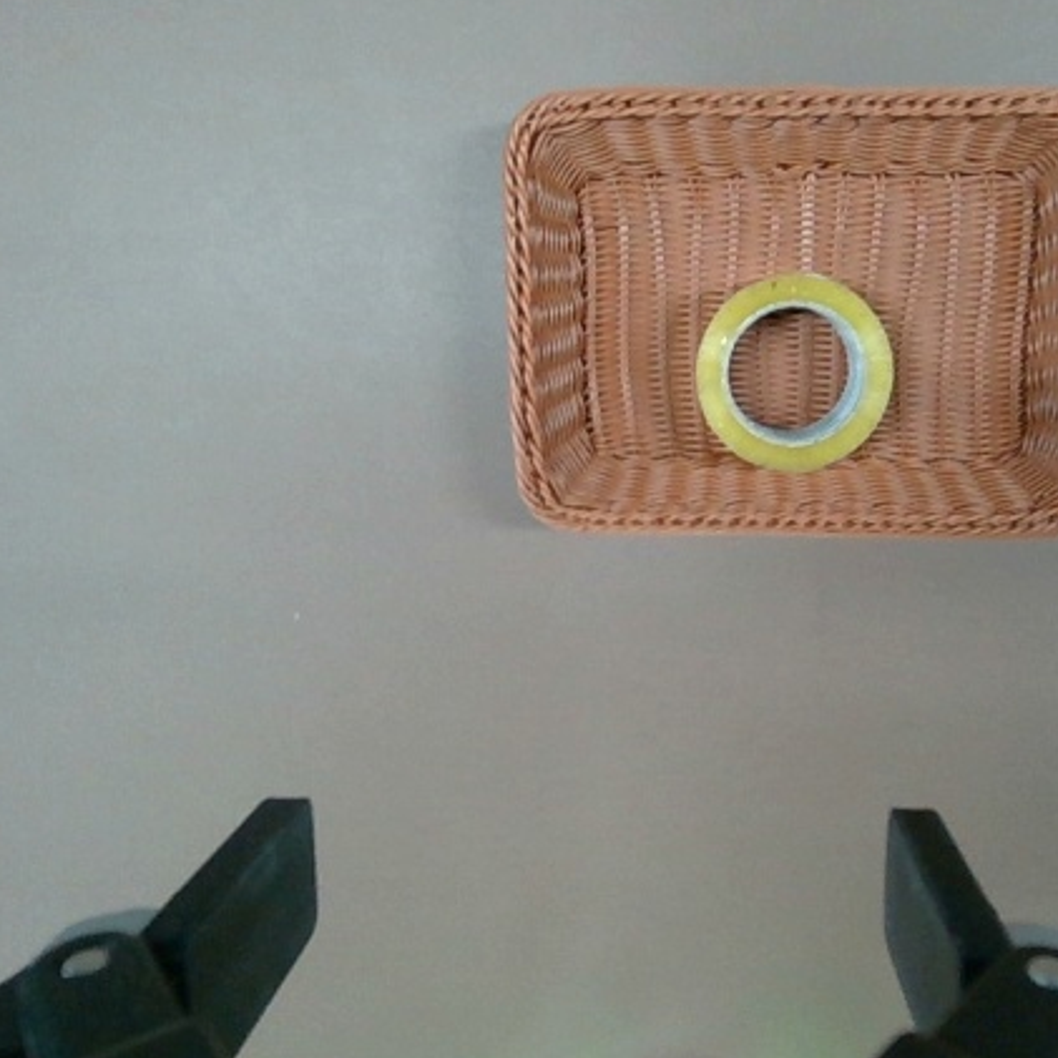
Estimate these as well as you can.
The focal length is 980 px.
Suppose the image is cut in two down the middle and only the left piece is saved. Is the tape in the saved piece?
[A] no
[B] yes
A
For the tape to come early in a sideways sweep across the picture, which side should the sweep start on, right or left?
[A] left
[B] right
B
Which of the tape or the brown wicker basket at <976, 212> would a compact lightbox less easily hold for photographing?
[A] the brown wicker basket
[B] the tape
A
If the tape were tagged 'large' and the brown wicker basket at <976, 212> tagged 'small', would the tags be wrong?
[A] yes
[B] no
A
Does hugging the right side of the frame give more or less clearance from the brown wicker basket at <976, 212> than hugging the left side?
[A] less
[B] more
A
